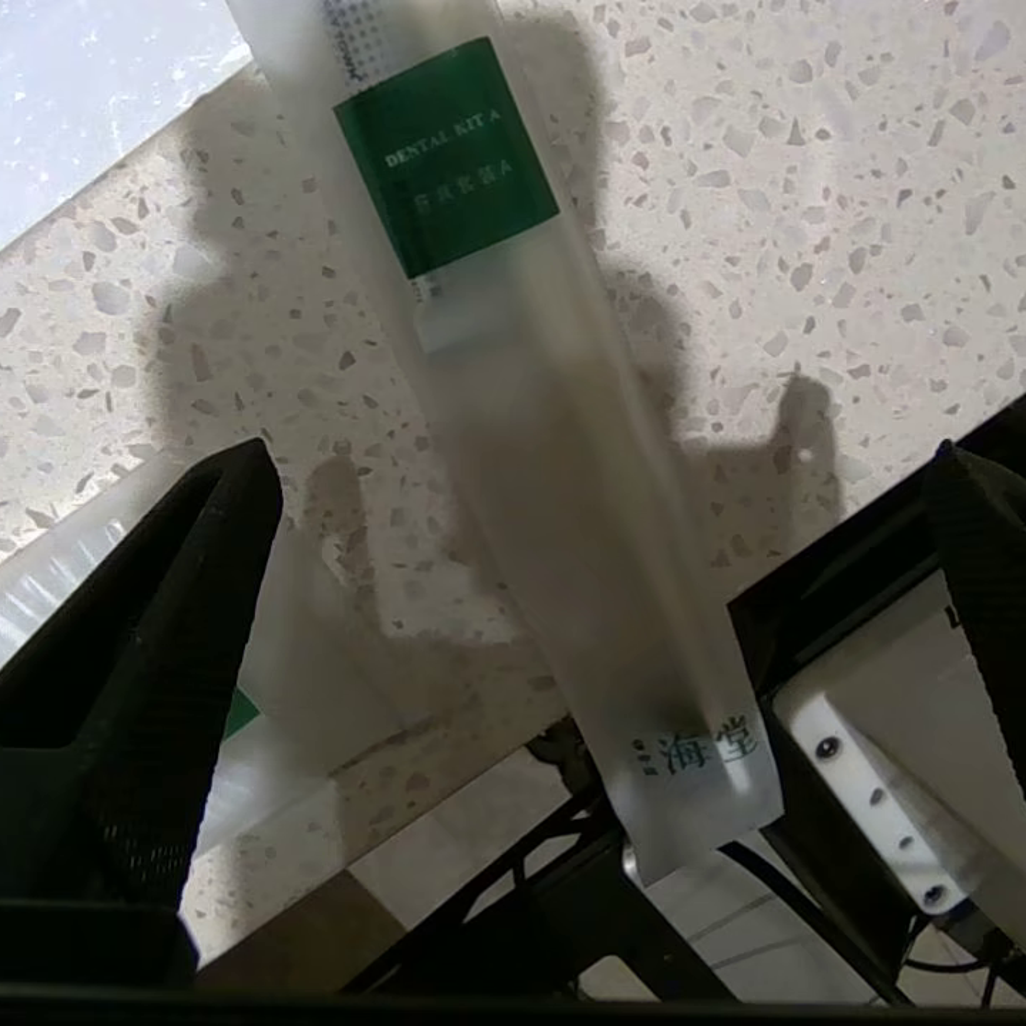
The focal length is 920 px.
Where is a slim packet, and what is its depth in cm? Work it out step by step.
Pixel: (529, 429)
Opposite edges: (437, 443), (628, 355)
Span in pixels = √((628 - 437)² + (443 - 355)²) = 210 px
Physical span ≈ 3.7 cm
Distance = focal length · physical span / span in pixels = 920 · 3.7 / 210 = 16.2 cm
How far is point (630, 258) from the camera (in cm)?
16.3
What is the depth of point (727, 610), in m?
0.18
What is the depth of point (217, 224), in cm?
15.3
